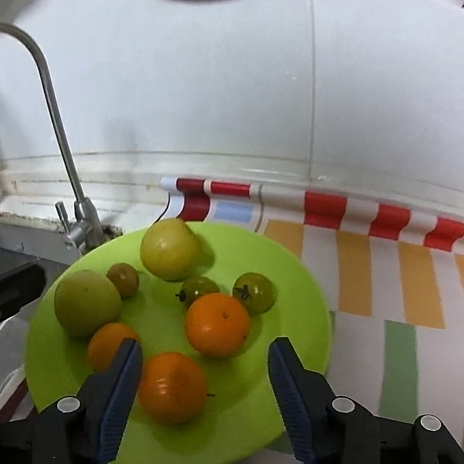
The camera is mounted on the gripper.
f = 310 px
Prompt: Suppose the large round orange near <219, 324> leans over sideways onto the yellow-green round fruit near <86, 299>. Which side of the large round orange near <219, 324> should be propped, right or left, camera's view?
Response: left

Prompt: If only the left half of the picture were blacked out, would the yellow-green round fruit near <86, 299> be mostly blacked out too?
Response: yes

